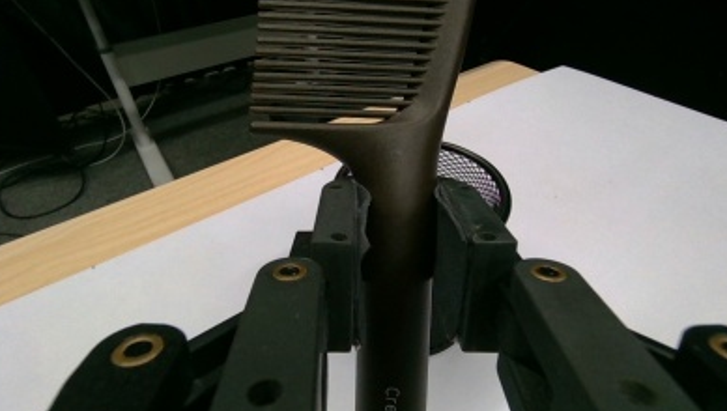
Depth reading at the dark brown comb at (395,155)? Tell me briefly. The dark brown comb at (395,155) sits about 9.9 centimetres away.
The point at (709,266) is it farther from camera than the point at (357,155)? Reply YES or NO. YES
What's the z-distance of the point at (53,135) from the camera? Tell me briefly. Roughly 129.8 centimetres.
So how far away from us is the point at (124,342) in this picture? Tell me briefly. That's 6.1 centimetres.
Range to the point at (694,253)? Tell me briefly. The camera is 30.3 centimetres from the point at (694,253).
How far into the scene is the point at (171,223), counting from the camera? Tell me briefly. The point at (171,223) sits about 36.0 centimetres away.
